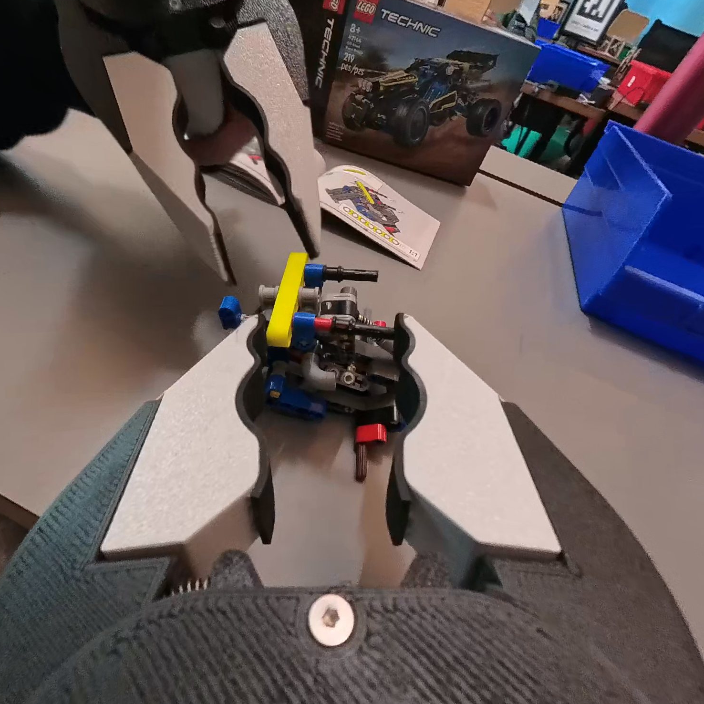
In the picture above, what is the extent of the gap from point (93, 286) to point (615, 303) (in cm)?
37.8

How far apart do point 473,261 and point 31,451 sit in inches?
13.39

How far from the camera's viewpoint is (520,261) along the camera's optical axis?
15.13 inches

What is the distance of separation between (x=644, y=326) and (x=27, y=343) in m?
0.42

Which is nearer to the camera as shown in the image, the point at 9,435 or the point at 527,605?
the point at 527,605

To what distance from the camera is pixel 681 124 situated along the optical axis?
497 millimetres

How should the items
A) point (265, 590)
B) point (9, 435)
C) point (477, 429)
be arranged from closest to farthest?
point (265, 590)
point (477, 429)
point (9, 435)

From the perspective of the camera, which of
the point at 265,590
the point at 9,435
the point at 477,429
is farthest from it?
the point at 9,435

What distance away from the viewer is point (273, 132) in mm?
164

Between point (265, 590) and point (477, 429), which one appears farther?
point (477, 429)

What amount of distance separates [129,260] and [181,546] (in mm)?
217

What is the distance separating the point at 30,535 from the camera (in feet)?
0.20

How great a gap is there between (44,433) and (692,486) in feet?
1.11

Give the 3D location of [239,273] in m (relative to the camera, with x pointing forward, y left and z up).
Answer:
(0.250, 0.075, 0.052)

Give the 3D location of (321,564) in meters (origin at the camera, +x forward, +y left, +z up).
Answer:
(0.147, 0.012, -0.081)

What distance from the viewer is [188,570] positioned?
0.206ft

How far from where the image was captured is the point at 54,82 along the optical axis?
20.7cm

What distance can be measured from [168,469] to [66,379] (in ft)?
0.43

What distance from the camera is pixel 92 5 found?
0.15 m

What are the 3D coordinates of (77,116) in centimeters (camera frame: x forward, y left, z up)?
(32.9, 24.6, 21.0)

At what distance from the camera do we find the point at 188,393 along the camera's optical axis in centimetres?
9.1

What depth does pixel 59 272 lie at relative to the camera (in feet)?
0.67
